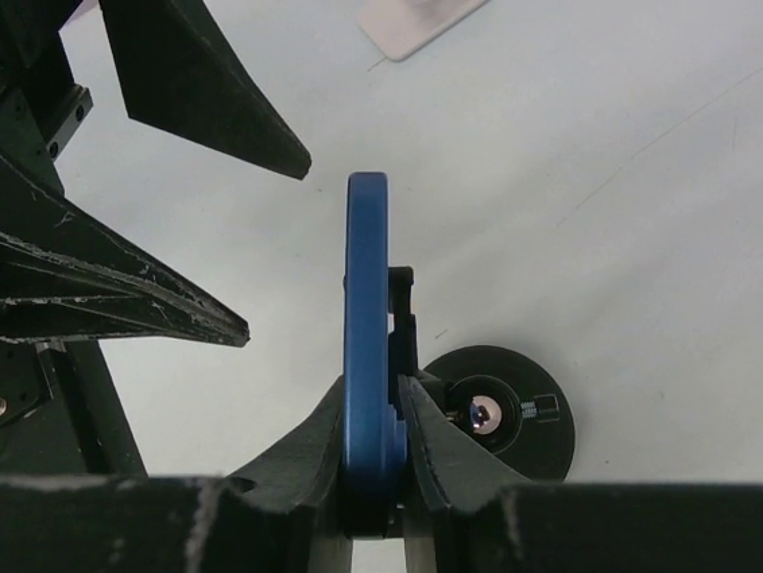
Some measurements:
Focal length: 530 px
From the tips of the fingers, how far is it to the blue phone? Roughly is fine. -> Around 5 centimetres
